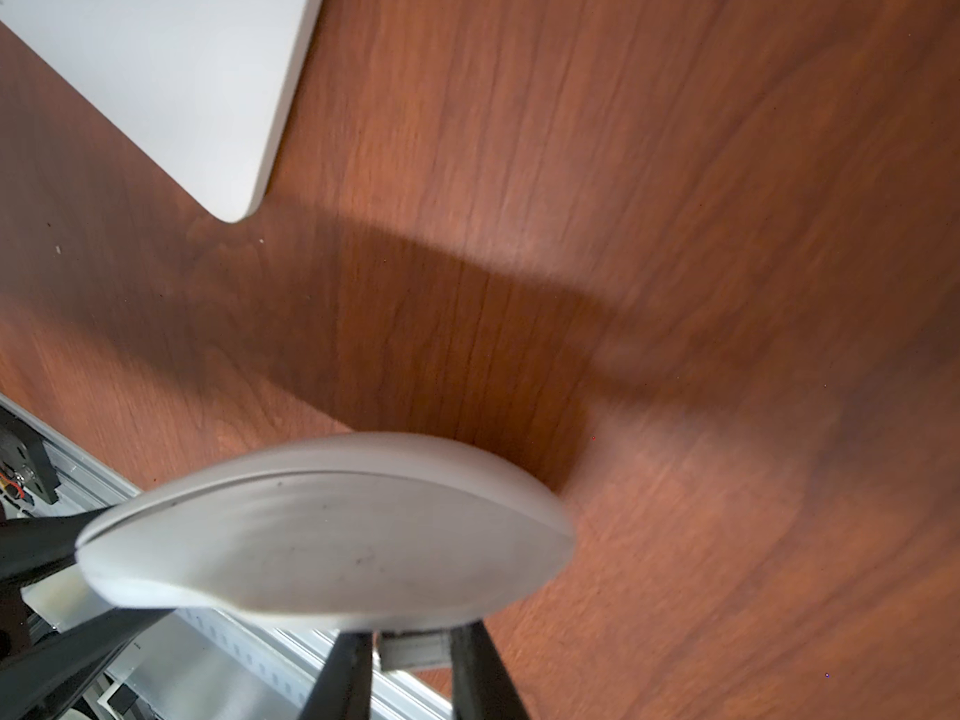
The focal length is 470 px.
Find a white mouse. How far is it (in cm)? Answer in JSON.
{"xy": [367, 529], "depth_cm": 8.7}
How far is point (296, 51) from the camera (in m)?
0.097
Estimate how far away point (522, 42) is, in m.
0.083
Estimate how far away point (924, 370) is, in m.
0.079
